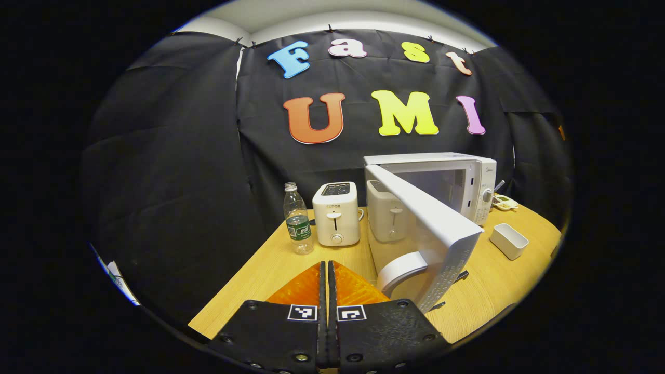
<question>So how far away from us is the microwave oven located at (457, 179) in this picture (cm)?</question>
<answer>It's about 40cm away.</answer>
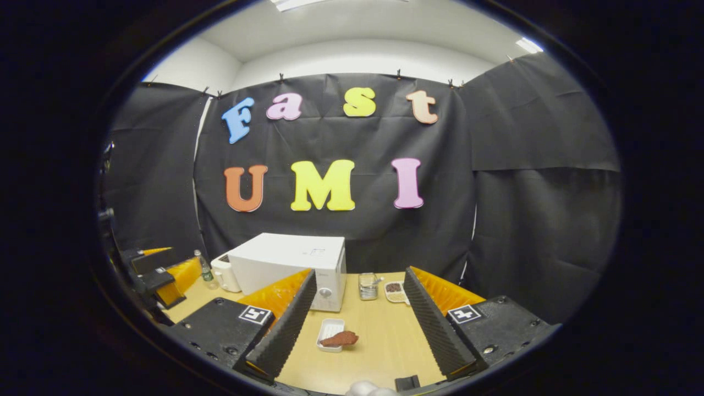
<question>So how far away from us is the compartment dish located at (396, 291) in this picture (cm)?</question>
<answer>It's about 66cm away.</answer>
